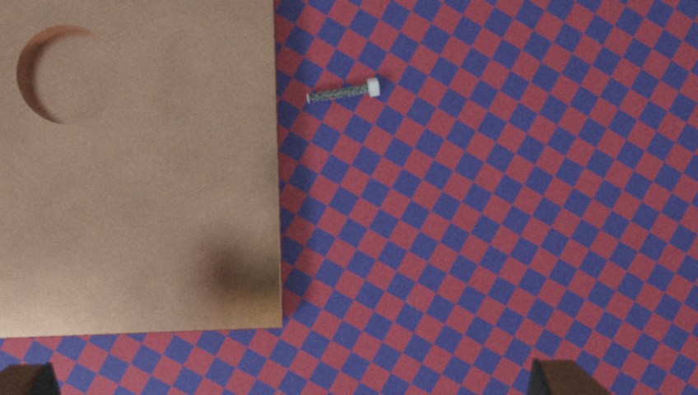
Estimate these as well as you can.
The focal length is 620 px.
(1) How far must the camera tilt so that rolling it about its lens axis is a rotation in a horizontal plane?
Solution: 4 degrees
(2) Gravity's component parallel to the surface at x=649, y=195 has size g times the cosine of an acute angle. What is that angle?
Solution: 90 degrees
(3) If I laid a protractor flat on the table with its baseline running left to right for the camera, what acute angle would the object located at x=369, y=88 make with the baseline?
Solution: 10 degrees
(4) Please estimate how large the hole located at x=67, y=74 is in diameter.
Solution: 4cm
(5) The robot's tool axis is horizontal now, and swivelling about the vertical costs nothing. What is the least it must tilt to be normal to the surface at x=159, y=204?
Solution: 90 degrees
